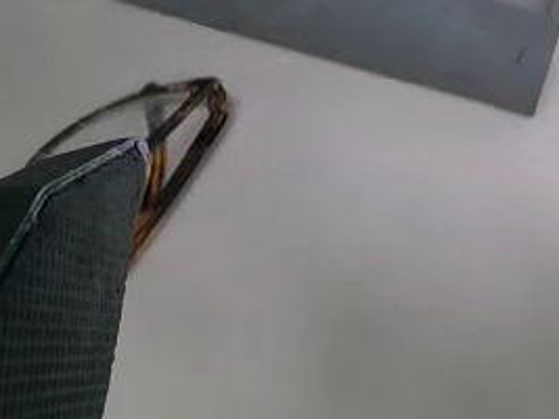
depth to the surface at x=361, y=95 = 27.1 centimetres
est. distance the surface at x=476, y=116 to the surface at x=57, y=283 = 20.8 centimetres
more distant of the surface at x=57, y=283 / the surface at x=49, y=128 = the surface at x=49, y=128
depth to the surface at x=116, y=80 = 27.9 centimetres
